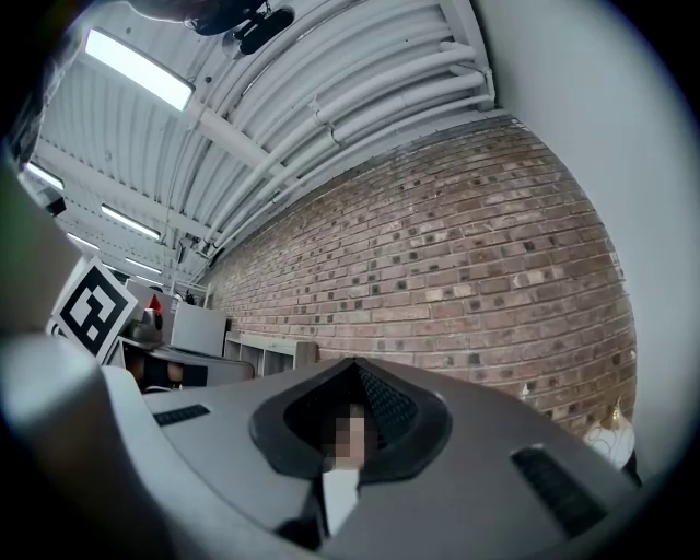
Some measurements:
Under 2.3 metres from the camera, the spot at pixel <288, 161>? (Y/N) -> Y
Estimate, in the real 3D scene, the distance from the spot at pixel <363, 269> to the spot at pixel <295, 242>. Report lengths in m. Just the number. -> 0.67
Depth reading at the spot at pixel <219, 175>? Report lengths in m. Just the number. -> 1.40
When you look at this photo, can you tell me which of the two, the spot at pixel <213, 335> or the spot at pixel <275, 357>, is positioned farther away from the camera that took it? -> spot at pixel <213, 335>
Estimate how far from the lens the spot at pixel <200, 265> is. Report lengths in m. Just the number. -> 2.81
